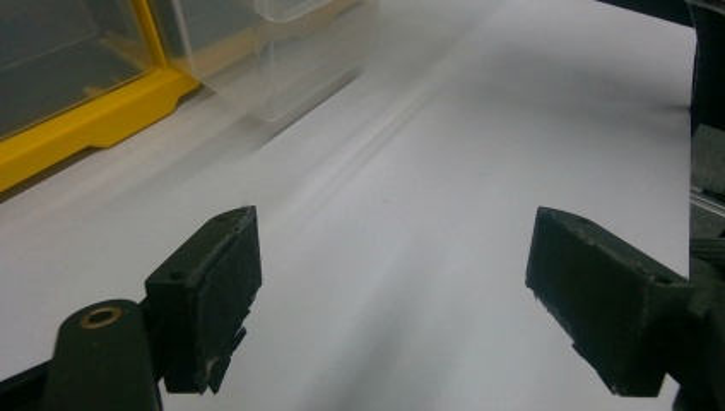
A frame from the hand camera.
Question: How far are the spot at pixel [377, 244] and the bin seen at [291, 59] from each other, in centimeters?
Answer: 11.9 cm

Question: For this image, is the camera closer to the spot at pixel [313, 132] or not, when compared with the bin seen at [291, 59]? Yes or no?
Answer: no

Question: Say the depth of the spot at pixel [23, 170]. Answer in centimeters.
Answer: 19.7 cm

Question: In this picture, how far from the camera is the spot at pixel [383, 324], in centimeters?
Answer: 17.6 cm

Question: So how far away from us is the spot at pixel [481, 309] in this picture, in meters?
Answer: 0.186 m

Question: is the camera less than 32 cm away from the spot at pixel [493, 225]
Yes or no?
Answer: yes

